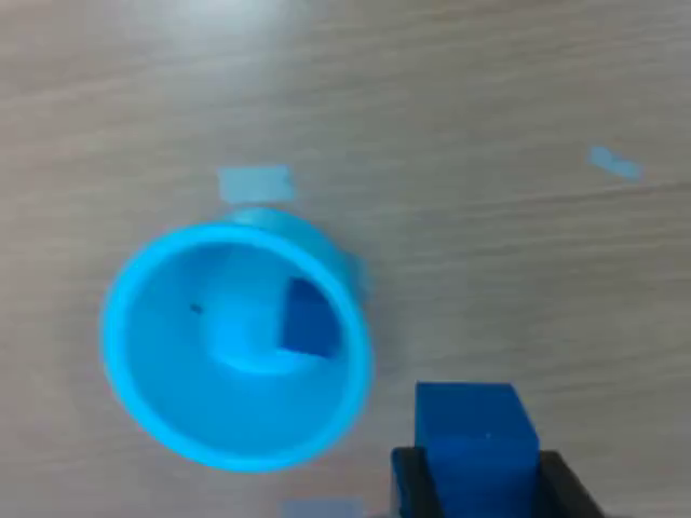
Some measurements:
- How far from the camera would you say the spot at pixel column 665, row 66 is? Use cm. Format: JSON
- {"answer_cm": 28.1}
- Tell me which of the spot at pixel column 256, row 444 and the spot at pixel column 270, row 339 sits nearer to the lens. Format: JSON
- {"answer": "spot at pixel column 256, row 444"}
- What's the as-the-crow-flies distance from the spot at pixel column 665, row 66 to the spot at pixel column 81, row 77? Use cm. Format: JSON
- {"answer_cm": 25.2}
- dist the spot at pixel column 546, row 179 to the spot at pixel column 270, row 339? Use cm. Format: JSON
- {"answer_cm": 14.8}
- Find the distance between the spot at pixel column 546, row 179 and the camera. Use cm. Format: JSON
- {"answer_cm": 29.7}
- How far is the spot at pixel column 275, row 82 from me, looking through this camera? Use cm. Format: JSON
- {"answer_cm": 29.2}
